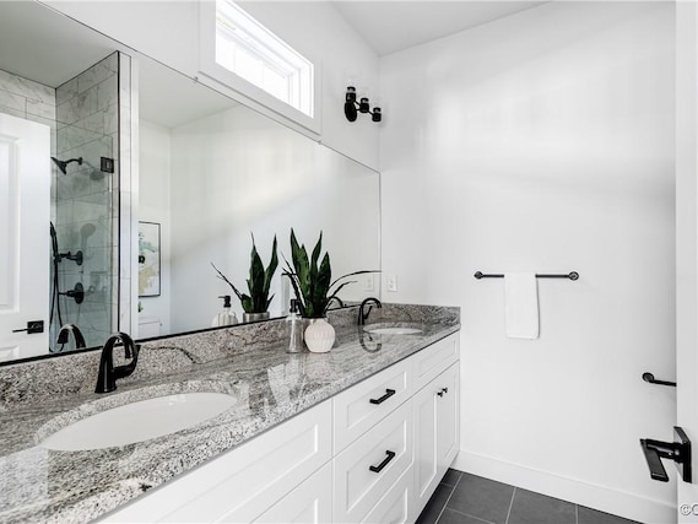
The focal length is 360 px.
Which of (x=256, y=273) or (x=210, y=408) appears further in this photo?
(x=256, y=273)

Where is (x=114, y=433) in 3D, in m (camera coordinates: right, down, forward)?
(-0.55, 0.41, 0.88)

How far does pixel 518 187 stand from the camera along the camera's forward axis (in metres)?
2.01

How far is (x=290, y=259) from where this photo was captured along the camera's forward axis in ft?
5.81

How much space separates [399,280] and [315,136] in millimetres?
1054

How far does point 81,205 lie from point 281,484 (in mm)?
903

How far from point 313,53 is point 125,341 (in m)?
1.67

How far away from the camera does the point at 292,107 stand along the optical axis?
1771 millimetres

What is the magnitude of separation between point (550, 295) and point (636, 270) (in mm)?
397

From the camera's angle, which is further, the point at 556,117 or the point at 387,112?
the point at 387,112

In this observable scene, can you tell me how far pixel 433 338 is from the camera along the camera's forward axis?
1767 mm

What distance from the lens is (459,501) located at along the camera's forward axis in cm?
185

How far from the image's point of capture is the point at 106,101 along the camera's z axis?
110 cm

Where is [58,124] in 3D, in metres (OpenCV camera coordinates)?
(-0.74, -0.35, 0.96)

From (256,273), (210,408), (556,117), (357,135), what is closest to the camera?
(210,408)

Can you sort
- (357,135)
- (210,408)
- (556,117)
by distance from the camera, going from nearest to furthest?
(210,408) < (556,117) < (357,135)

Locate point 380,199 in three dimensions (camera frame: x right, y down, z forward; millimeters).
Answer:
(227, -432, 2499)

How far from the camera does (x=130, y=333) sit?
1133 millimetres

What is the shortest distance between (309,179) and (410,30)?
3.93 feet

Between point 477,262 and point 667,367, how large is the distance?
3.29 ft

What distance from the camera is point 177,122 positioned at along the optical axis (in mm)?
1294

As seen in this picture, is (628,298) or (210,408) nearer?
(210,408)

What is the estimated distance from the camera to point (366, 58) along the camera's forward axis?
2.40 m
